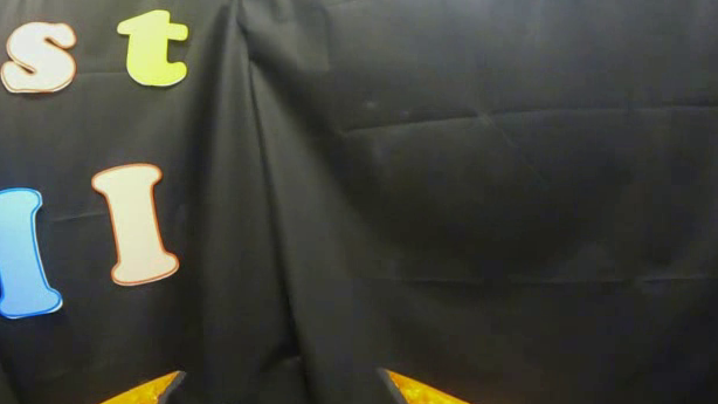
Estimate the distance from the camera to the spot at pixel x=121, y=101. The camera is 72.9 cm from the spot at pixel x=121, y=101.
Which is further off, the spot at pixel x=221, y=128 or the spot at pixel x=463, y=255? The spot at pixel x=221, y=128 sits farther back.
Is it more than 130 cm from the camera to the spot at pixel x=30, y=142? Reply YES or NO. NO.
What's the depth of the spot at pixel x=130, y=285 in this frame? I'd estimate 69.1 cm.
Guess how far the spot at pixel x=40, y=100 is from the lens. The spot at pixel x=40, y=100 sits about 56.3 cm away.
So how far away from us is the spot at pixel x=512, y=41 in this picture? I'd estimate 63.7 cm.
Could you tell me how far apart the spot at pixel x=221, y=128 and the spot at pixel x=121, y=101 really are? Straight line: 26.8 cm.
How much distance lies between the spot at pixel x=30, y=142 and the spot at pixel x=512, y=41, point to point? Approximately 101.3 cm.
